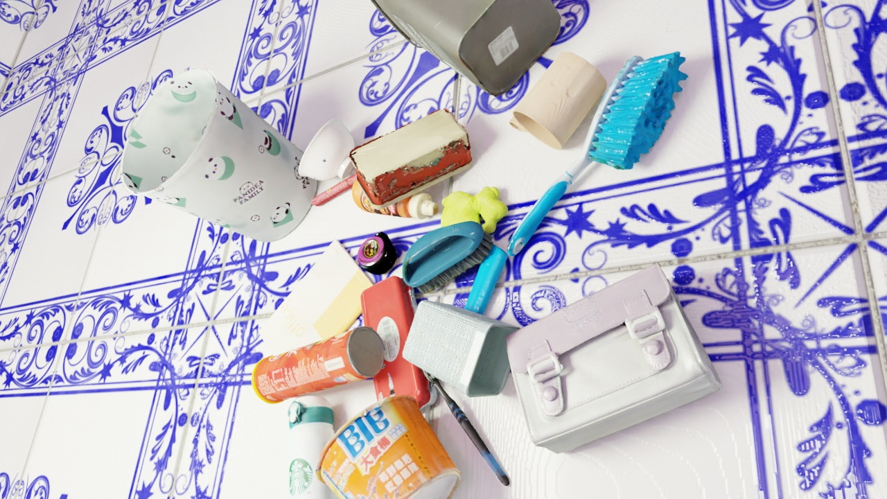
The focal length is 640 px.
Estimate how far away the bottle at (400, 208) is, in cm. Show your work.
Edge pixels: (351, 194), (439, 210)
True span across the line of sight ≈ 13.7 cm
Span in pixels = √((439 - 351)² + (210 - 194)²) = 89 px
Distance from the camera = focal length · true span / span in pixels = 640 · 13.7 / 89 = 98.5 cm
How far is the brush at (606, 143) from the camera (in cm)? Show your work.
Edge pixels: (640, 56), (510, 256)
True span across the line of sight ≈ 30.6 cm
Span in pixels = √((640 - 510)² + (256 - 56)²) = 239 px
Distance from the camera = focal length · true span / span in pixels = 640 · 30.6 / 239 = 81.9 cm
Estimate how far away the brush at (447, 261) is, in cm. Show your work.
Edge pixels: (403, 280), (483, 228)
True span across the line of sight ≈ 13.0 cm
Span in pixels = √((483 - 403)² + (280 - 228)²) = 95 px
Distance from the camera = focal length · true span / span in pixels = 640 · 13.0 / 95 = 87.6 cm
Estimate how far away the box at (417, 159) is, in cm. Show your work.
Edge pixels: (358, 183), (467, 133)
True span across the line of sight ≈ 17.6 cm
Span in pixels = √((467 - 358)² + (183 - 133)²) = 120 px
Distance from the camera = focal length · true span / span in pixels = 640 · 17.6 / 120 = 93.9 cm
